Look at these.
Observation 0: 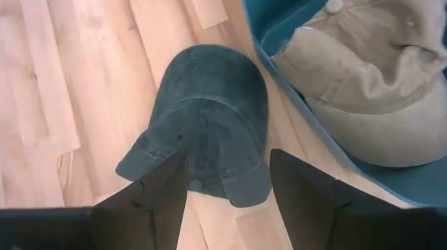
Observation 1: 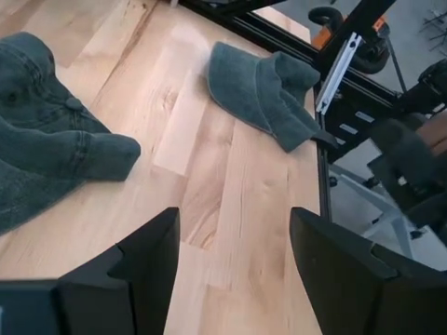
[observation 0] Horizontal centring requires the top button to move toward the left.
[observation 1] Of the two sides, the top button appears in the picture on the left.
